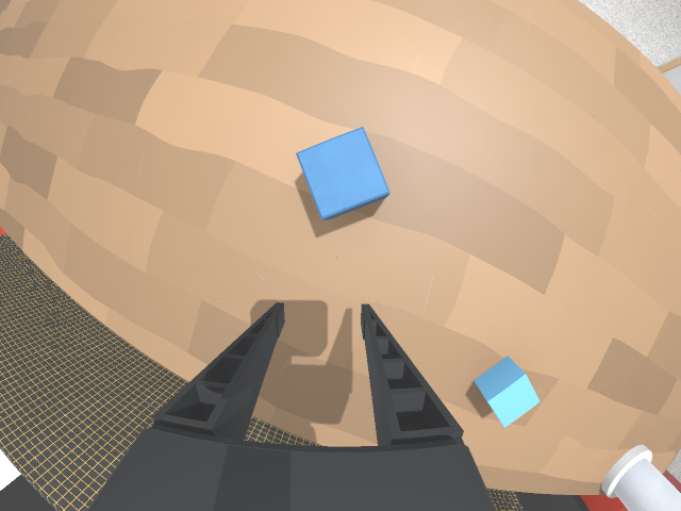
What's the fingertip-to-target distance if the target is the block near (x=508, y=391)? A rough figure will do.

around 15 cm

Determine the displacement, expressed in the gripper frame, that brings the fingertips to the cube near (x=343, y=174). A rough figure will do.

right: 1 cm, up: 8 cm, forward: 2 cm

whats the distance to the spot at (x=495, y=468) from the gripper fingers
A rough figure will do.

around 27 cm

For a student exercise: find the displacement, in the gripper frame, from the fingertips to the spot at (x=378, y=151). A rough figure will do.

right: 4 cm, up: 10 cm, forward: 6 cm

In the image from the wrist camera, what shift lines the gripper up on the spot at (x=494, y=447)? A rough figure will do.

right: 16 cm, down: 17 cm

